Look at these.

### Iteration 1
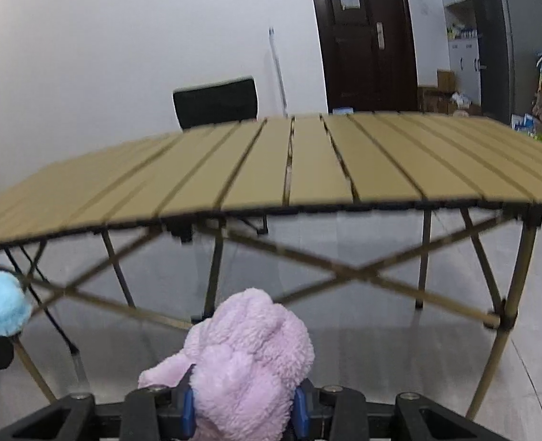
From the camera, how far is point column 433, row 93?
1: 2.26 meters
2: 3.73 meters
2
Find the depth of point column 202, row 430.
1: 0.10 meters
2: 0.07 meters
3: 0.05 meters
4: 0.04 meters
1

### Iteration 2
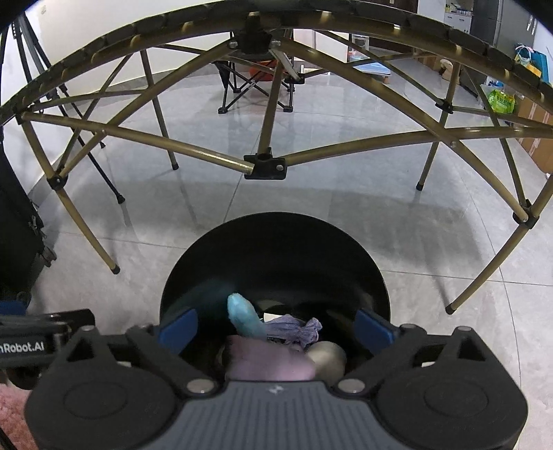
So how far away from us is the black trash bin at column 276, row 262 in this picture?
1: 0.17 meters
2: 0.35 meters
2

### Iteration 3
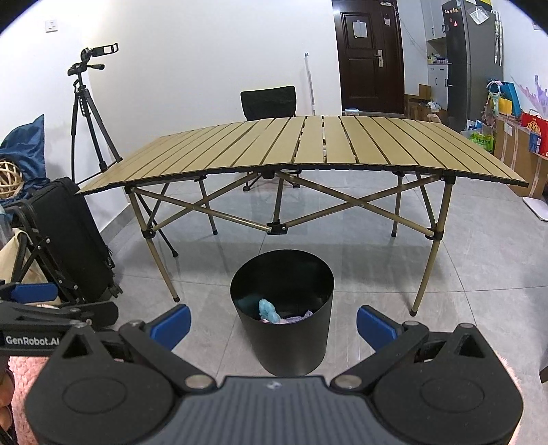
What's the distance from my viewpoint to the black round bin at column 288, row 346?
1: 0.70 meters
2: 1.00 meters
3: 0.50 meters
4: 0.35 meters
3
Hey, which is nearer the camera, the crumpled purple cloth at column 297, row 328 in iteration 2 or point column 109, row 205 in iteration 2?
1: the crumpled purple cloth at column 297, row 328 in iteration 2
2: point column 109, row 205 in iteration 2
1
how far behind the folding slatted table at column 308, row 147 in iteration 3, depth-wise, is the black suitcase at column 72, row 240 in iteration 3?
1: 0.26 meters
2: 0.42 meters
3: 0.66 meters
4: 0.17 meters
4
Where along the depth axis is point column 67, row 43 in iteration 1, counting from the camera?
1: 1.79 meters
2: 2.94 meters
1
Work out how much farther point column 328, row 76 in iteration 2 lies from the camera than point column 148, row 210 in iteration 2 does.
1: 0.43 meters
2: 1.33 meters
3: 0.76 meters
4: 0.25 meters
3
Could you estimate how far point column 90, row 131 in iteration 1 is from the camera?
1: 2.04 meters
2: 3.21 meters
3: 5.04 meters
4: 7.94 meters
1
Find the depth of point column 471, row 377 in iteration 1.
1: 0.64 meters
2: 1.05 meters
1
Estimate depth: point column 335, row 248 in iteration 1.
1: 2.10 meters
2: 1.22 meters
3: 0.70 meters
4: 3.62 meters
2
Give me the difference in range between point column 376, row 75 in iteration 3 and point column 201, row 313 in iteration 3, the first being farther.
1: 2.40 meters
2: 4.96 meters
1
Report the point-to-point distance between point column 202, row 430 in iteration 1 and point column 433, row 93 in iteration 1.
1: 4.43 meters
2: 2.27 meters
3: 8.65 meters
1
